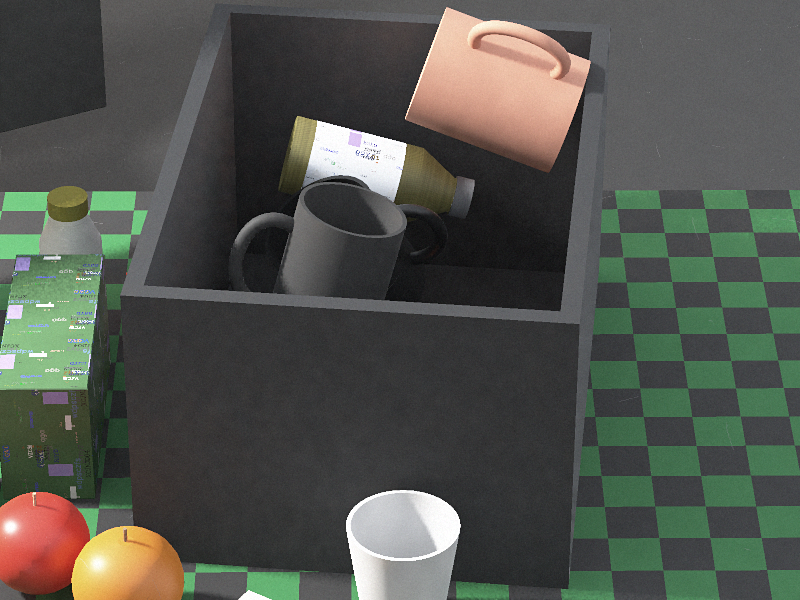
From the lens, the bottle at x=372, y=166 is about two hundred twenty-four centimetres away.
The distance between the lens and the box at x=54, y=375 is two hundred thirteen centimetres.
Edge to edge, the mug at x=499, y=88 spans eleven centimetres.
